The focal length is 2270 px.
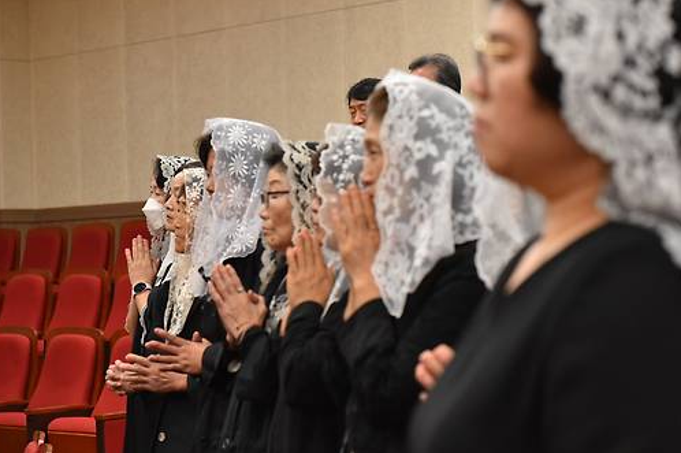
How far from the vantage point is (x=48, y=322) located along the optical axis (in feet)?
49.7

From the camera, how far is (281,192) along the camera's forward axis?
5.87 m

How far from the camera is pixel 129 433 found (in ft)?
24.4

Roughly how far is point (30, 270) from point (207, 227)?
31.4ft

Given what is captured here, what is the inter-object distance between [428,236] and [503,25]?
2.01 m

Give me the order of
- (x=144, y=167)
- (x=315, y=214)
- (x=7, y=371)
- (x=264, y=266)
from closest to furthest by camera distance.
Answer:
(x=315, y=214) < (x=264, y=266) < (x=7, y=371) < (x=144, y=167)

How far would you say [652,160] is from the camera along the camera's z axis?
1918 mm

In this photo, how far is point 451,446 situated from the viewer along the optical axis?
195 centimetres

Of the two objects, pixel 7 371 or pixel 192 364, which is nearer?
pixel 192 364

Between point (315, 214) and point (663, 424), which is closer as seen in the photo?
point (663, 424)

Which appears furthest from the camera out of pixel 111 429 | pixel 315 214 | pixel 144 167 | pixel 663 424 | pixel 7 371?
pixel 144 167

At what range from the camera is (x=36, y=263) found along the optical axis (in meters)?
17.7

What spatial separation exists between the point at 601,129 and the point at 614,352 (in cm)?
21

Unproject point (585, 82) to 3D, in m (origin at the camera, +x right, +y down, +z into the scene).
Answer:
(0.21, -0.12, 1.92)

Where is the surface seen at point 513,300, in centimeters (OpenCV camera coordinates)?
(16, 7, 205)

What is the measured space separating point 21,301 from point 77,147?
356 centimetres

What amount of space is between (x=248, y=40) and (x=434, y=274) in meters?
12.9

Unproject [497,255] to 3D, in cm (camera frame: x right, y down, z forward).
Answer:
(23, 4, 338)

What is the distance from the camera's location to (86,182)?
18741mm

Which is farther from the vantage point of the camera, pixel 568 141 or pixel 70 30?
pixel 70 30

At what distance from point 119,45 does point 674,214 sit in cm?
1650

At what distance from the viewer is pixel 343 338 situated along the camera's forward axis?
4230mm

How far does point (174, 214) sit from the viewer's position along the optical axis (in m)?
7.75
